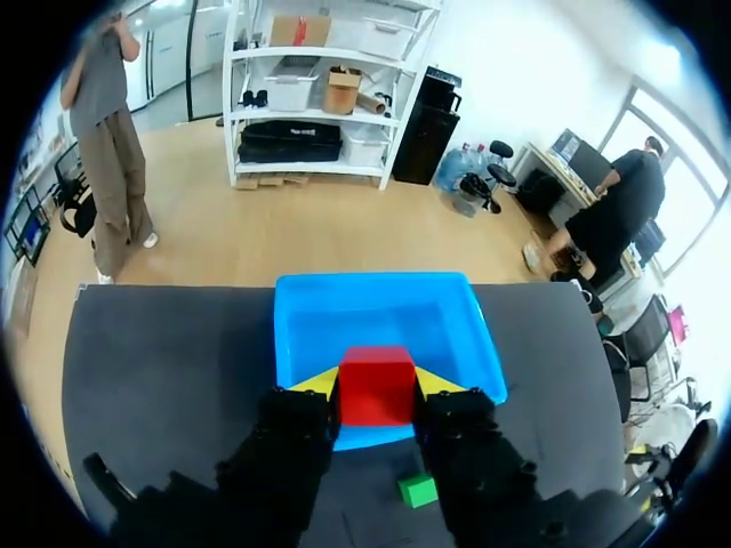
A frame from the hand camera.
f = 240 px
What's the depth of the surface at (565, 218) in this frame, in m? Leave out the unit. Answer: 2.108
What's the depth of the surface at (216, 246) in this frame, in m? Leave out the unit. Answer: 1.125
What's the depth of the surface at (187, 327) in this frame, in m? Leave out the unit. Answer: 0.233
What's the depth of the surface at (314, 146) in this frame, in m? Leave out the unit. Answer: 1.361
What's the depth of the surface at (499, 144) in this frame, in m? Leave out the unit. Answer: 1.674
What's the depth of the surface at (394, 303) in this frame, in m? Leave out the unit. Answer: 0.300
